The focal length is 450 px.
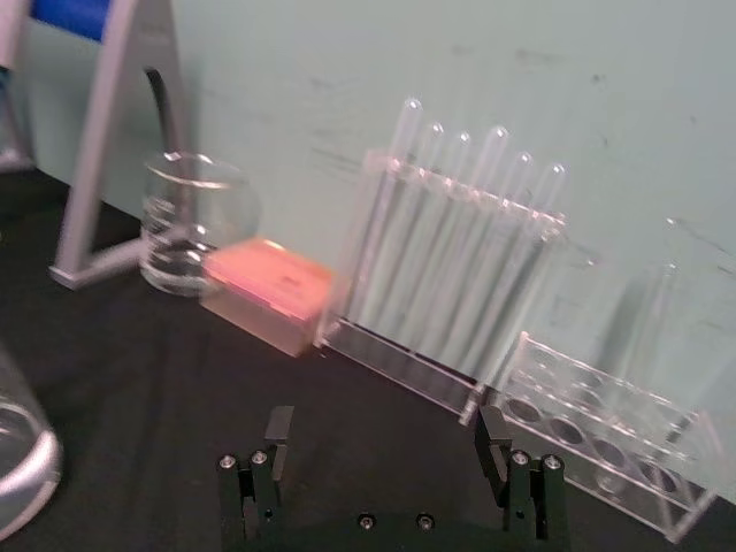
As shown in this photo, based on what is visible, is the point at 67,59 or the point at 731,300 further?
the point at 67,59

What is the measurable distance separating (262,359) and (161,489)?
14.0 centimetres

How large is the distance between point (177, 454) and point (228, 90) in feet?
1.154

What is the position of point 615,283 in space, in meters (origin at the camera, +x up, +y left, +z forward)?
(-0.006, -0.206, 0.370)

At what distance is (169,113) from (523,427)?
426mm

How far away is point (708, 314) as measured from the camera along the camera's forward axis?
350 mm

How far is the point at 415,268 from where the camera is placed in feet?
1.418

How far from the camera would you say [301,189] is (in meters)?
0.462

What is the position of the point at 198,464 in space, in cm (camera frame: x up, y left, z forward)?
(-11.9, 10.5, 28.4)

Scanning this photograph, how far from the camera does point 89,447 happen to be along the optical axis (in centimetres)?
27.3

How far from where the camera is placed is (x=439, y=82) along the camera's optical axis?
376 mm

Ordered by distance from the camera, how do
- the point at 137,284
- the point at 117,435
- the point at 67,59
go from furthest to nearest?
the point at 67,59, the point at 137,284, the point at 117,435

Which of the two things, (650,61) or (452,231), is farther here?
(452,231)

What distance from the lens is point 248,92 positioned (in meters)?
0.452

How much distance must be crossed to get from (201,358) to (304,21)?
31.1 cm

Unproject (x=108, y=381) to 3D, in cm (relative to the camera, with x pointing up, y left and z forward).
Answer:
(-7.5, 18.4, 32.2)

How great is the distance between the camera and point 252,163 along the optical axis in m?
0.476

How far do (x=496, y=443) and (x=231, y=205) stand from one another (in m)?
0.341

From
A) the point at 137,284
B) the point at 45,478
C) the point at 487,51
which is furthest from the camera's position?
the point at 137,284

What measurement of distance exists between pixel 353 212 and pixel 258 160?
121 mm

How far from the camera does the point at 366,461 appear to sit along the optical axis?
32.1 cm

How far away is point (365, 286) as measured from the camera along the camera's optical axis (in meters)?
0.457

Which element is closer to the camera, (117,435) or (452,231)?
(117,435)
